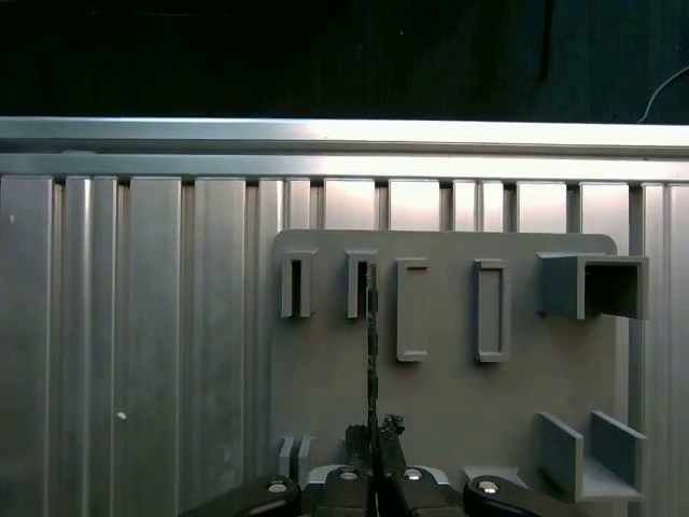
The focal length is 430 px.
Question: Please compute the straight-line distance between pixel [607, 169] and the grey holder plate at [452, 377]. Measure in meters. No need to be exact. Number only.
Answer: 0.16

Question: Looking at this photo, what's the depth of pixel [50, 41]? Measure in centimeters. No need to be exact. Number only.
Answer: 104

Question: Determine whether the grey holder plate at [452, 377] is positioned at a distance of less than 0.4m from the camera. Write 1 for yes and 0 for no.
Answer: 1

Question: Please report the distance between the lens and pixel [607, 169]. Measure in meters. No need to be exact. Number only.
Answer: 0.26

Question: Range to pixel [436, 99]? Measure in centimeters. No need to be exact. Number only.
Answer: 107

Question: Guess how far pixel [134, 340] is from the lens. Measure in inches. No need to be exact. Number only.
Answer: 10

